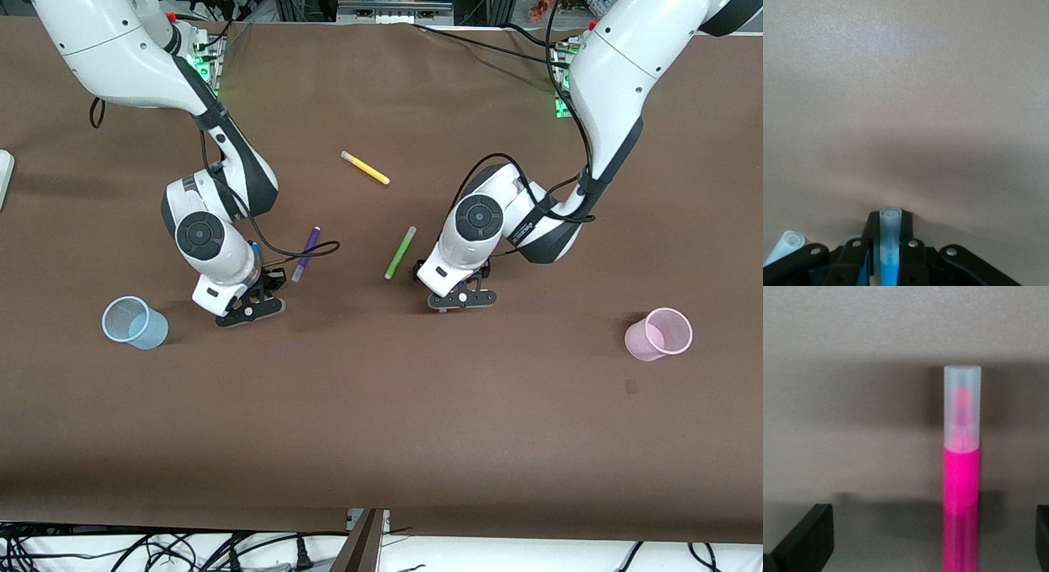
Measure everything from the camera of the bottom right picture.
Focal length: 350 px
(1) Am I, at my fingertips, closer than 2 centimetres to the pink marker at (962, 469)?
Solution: No
